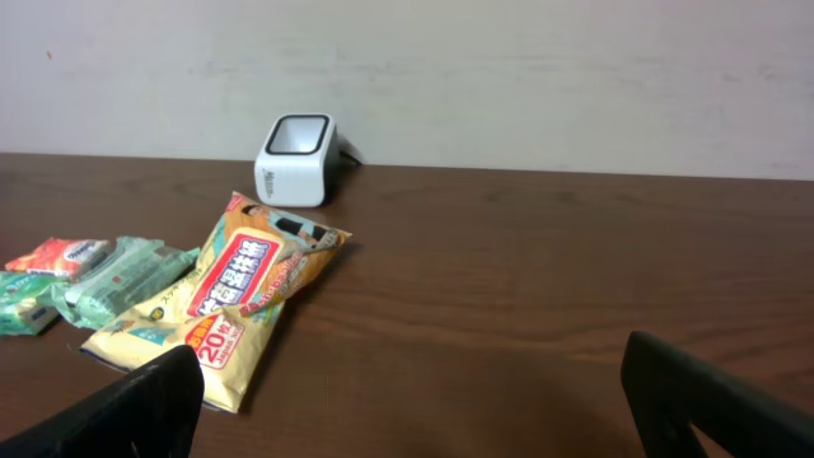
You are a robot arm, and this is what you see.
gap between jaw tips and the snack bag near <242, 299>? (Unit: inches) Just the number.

9.8

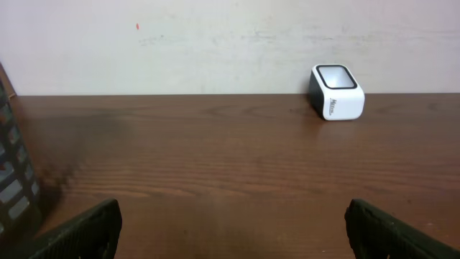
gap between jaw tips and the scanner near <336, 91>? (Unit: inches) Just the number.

17.4

